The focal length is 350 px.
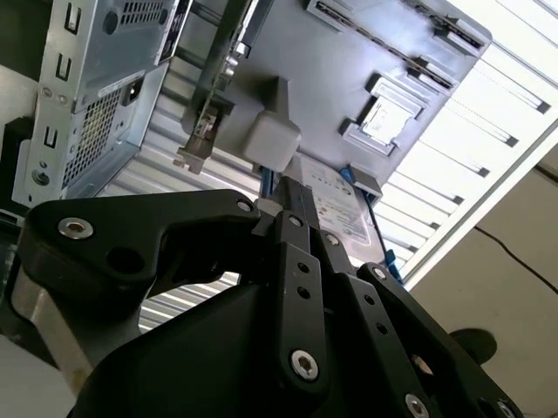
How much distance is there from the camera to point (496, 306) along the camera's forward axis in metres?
1.587

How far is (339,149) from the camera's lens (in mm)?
348

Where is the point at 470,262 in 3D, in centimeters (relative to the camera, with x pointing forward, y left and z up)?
(143.6, -80.6, -22.8)

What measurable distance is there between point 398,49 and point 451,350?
28.0 cm

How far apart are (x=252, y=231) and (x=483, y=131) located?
1.076ft

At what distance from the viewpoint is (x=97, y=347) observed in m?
0.062

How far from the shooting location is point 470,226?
407 mm

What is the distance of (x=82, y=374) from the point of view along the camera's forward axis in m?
0.060

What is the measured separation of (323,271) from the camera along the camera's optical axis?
0.359 ft

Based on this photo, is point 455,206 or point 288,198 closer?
point 288,198

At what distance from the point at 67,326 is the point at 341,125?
309 mm

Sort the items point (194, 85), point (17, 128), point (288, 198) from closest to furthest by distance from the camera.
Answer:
point (288, 198)
point (17, 128)
point (194, 85)

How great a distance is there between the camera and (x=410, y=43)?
296 mm

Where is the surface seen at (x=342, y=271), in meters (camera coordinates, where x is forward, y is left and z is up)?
(0.108, -0.020, -0.020)

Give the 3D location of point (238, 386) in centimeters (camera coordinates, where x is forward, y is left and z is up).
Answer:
(6.0, 0.7, -3.1)

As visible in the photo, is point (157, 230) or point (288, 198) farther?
point (288, 198)

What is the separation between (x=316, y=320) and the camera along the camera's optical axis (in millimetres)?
74

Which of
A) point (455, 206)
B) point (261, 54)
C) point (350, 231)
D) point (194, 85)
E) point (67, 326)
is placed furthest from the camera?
point (455, 206)

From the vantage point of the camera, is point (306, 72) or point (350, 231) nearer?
point (350, 231)

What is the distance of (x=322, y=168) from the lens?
33.8 centimetres

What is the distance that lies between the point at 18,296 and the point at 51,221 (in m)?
0.018

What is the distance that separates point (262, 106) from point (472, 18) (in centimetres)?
19.3

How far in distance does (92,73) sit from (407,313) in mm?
173
